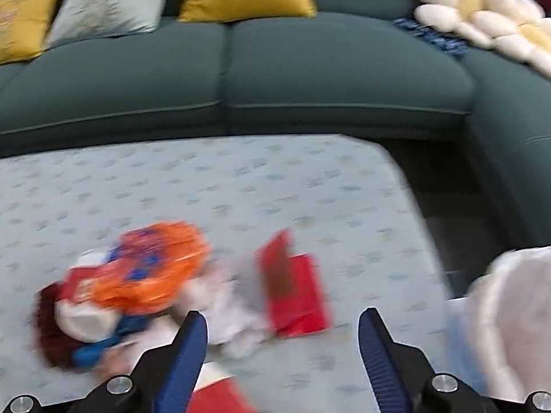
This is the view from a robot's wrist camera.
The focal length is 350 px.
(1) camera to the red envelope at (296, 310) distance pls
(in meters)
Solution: Estimated at 0.288 meters.
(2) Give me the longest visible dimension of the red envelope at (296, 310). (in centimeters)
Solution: It comes to about 9.7 centimeters.
